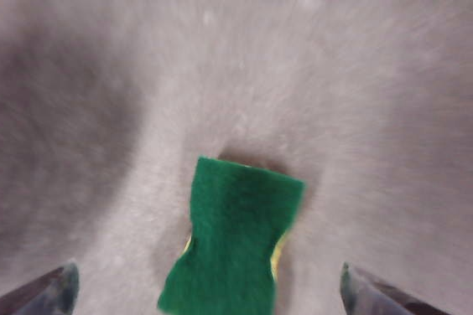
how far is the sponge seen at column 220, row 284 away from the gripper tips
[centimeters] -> 9
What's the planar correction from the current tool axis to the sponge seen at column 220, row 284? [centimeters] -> 1 to the right, then 5 down
